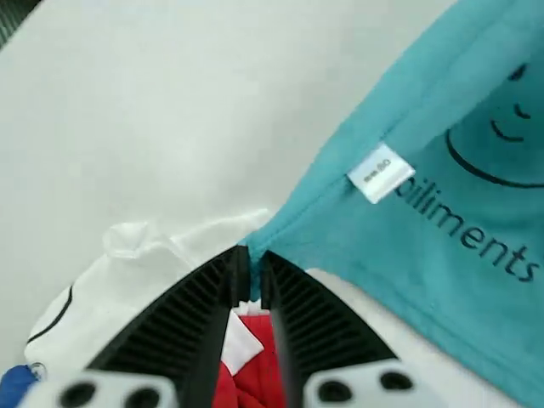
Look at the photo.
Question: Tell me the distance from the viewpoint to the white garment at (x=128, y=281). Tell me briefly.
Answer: Approximately 284 millimeters.

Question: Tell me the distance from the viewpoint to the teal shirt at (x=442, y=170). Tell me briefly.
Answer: Approximately 220 millimeters.

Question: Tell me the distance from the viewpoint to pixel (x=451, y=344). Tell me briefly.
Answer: Approximately 223 millimeters.

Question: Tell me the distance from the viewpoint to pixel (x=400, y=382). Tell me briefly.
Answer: Approximately 76 millimeters.

